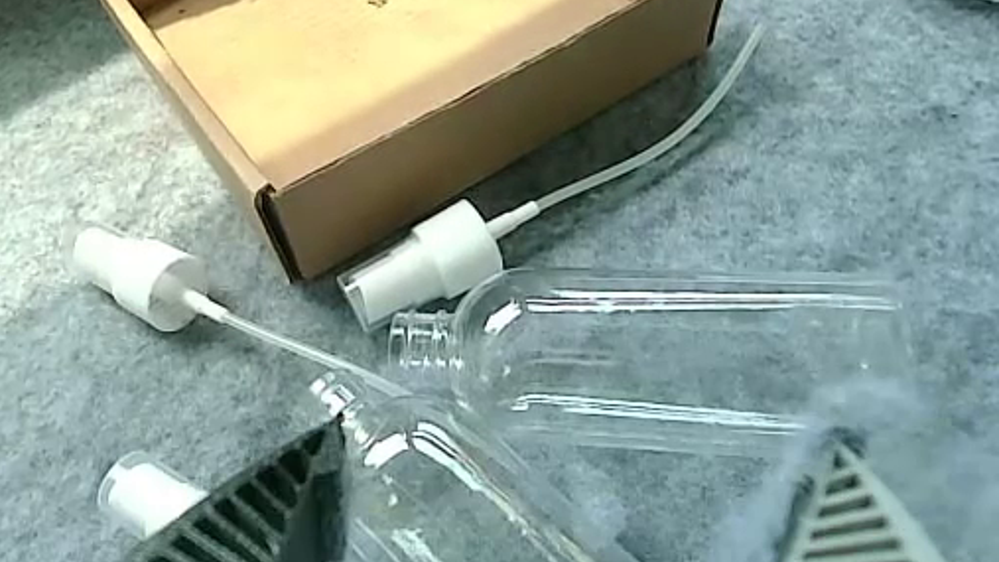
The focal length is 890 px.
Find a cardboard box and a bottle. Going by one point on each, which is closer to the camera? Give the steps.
Cardboard box: pixel (353, 79), depth ≈ 29.7 cm
Bottle: pixel (601, 359), depth ≈ 23.0 cm
Depths: 23.0 < 29.7
Closer to the camera: bottle
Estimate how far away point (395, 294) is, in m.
0.235
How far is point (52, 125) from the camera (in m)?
0.314
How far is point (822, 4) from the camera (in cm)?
28.0
